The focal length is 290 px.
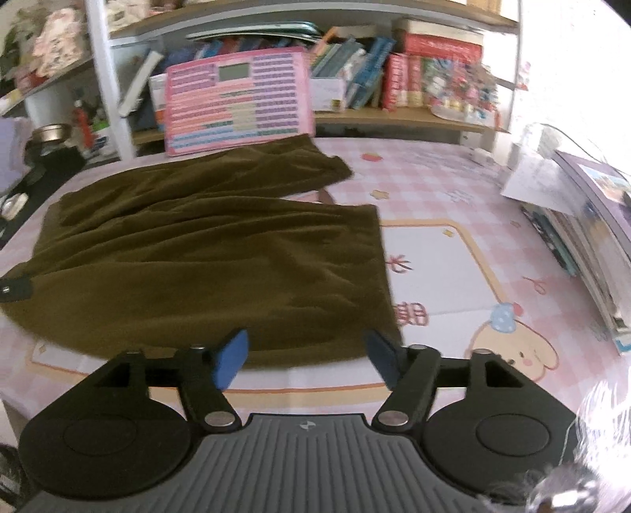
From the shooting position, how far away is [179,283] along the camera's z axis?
26.3cm

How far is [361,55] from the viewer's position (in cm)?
51.8

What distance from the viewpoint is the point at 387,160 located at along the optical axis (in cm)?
47.4

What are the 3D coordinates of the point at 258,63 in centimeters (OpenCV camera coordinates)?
(-9.8, -41.4, 50.0)

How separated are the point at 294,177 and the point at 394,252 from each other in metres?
0.189

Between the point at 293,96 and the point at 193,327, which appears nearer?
the point at 193,327

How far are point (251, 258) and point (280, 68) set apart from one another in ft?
1.476

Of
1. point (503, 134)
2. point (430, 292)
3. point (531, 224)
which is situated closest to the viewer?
point (430, 292)

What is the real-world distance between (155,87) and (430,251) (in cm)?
63.4

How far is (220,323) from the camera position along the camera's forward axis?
9.08 inches

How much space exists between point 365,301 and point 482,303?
0.377 ft

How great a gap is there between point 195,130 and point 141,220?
1.020 ft

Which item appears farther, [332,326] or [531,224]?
[531,224]

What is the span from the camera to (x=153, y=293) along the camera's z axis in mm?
256

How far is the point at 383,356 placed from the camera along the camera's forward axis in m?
0.100

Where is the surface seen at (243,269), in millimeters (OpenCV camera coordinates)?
(-59, 4, 276)

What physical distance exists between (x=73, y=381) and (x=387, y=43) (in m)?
0.756

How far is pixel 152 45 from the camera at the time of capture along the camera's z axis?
0.603 metres

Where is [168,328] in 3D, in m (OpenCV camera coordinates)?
(-0.117, 0.054, 0.228)

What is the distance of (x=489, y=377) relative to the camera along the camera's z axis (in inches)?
2.86

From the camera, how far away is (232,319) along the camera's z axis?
0.761 ft

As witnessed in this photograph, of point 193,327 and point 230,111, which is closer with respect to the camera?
point 193,327

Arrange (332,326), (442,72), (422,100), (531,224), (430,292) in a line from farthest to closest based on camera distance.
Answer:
(422,100) → (442,72) → (531,224) → (430,292) → (332,326)
